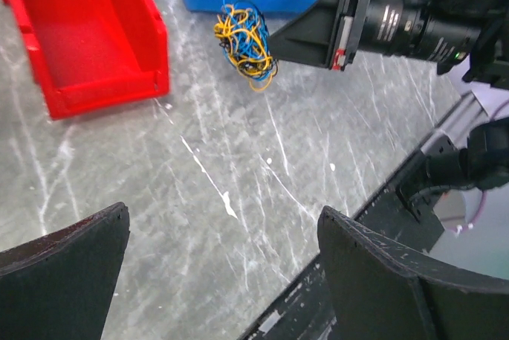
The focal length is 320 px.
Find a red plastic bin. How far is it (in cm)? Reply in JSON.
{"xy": [93, 33], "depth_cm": 35.6}
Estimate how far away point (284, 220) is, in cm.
40.5
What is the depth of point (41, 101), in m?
0.32
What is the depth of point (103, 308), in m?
0.12
